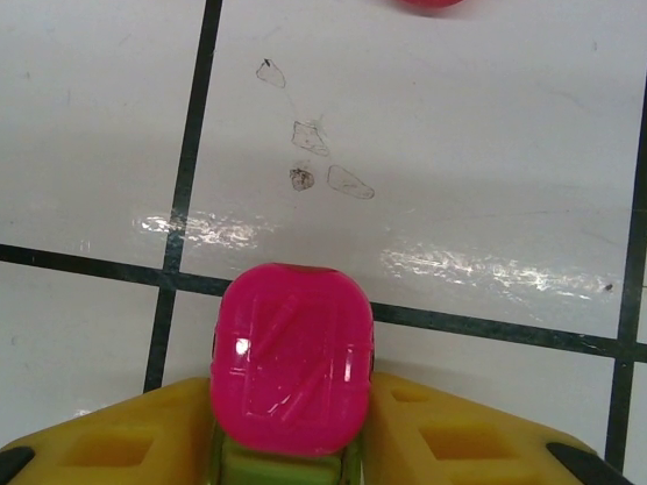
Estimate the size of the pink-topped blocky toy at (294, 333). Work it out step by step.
Real size ≈ 2.8 cm
Opposite edges: (283, 453), (301, 267)
Size in pixels = √((301 - 283)² + (453 - 267)²) = 187 px
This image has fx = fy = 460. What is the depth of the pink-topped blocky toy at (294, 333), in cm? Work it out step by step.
Distance from the camera = focal length · real size / size in pixels = 460 · 2.8 / 187 = 6.9 cm
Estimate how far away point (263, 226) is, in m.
0.104
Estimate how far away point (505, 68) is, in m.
0.102
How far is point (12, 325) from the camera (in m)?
0.107
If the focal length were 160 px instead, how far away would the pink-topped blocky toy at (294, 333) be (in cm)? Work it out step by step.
Distance from the camera = focal length · real size / size in pixels = 160 · 2.8 / 187 = 2.4 cm
